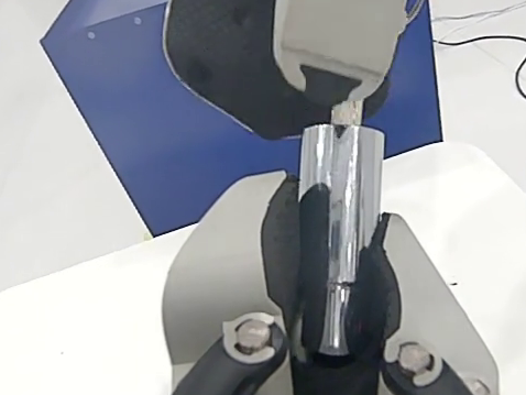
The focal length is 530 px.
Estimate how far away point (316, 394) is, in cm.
10.6
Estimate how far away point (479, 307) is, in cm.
42.9
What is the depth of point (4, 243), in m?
1.774
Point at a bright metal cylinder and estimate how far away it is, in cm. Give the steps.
Location: (339, 161)
Endpoints: (330, 354), (343, 126)
Size in pixels = sqrt((343 - 330)**2 + (354 - 126)**2) = 228 px
Actual size ~ 4.8 cm
Distance = focal length * actual size / size in pixels = 530 * 4.8 / 228 = 11.2 cm
